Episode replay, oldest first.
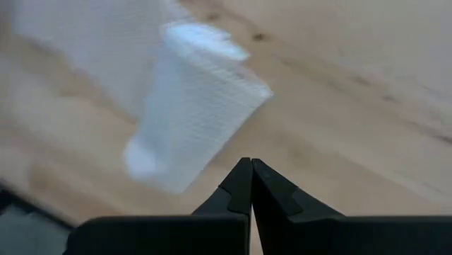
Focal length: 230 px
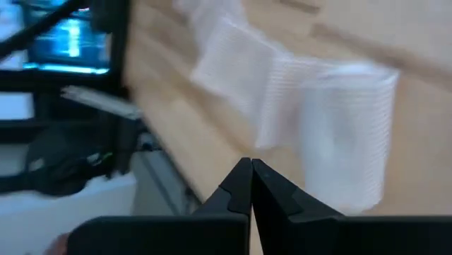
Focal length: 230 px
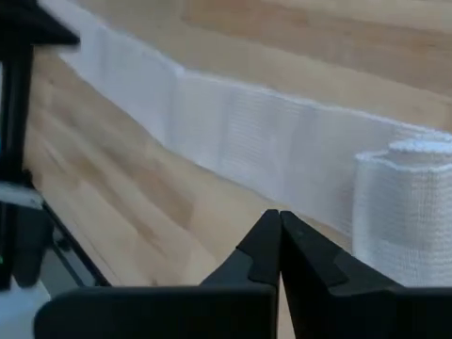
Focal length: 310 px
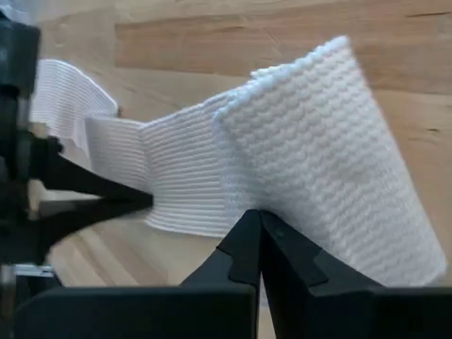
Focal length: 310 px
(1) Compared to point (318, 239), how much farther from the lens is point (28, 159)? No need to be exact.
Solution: 7 cm.
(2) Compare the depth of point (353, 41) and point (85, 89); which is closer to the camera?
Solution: Point (353, 41).
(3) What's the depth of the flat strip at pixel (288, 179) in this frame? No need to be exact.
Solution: 10 cm.
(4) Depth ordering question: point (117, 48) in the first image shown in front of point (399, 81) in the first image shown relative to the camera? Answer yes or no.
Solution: No.
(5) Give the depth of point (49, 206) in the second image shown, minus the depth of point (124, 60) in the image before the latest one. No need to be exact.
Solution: 176 cm.
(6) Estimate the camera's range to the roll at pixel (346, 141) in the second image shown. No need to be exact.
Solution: 16 cm.
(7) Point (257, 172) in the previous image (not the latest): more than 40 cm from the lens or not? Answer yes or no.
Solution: No.
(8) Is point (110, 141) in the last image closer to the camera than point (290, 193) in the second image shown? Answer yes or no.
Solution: No.
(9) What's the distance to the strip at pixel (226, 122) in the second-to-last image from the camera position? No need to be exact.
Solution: 25 cm.
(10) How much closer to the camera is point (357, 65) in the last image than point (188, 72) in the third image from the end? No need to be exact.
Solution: 20 cm.
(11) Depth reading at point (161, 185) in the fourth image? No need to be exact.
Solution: 21 cm.
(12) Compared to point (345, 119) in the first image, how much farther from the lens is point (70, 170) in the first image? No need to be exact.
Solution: 7 cm.
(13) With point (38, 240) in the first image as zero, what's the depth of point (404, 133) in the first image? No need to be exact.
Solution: -13 cm.
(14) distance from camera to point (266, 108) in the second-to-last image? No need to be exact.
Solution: 23 cm.
